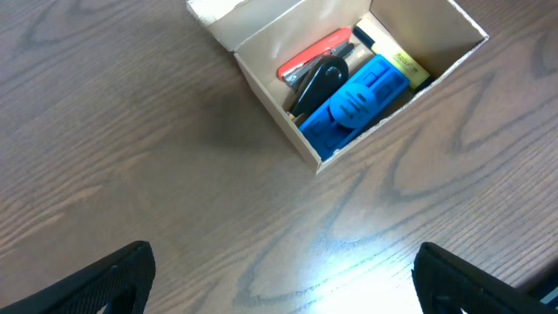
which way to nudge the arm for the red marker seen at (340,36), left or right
Right
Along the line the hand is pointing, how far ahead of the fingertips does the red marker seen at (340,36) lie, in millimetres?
Approx. 304 millimetres
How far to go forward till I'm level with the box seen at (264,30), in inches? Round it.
Approx. 9 inches
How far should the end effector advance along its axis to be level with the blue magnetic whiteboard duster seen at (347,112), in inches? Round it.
Approx. 9 inches
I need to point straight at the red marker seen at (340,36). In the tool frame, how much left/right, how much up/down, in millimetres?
Right 72 millimetres; up 53 millimetres
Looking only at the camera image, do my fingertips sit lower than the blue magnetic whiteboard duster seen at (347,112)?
Yes
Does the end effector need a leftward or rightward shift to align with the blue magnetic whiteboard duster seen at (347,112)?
Right
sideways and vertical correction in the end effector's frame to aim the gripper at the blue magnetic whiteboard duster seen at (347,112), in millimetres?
Right 75 millimetres; down 23 millimetres
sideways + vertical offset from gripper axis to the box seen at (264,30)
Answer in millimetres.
Left 16 millimetres; up 63 millimetres
